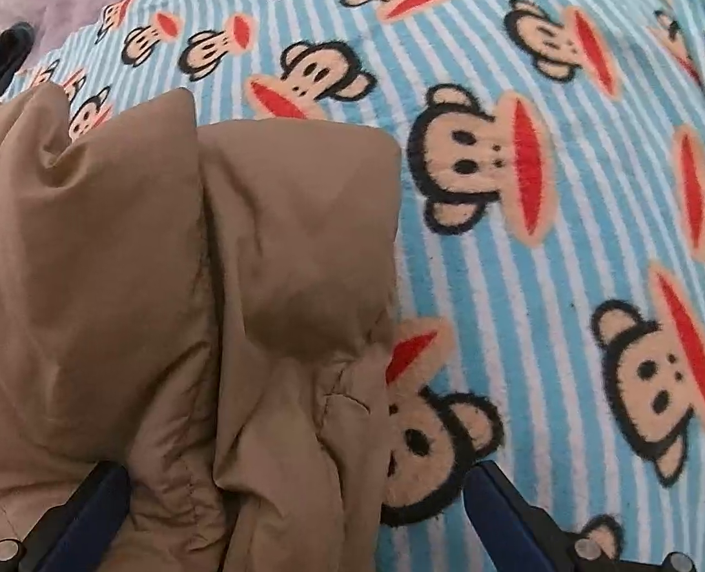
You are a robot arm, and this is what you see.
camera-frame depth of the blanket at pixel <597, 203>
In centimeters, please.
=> That's 15.6 cm.
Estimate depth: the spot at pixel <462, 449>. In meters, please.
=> The depth is 0.140 m.
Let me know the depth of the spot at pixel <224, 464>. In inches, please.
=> Close to 3.8 in.
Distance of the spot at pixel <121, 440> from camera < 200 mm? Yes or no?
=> yes
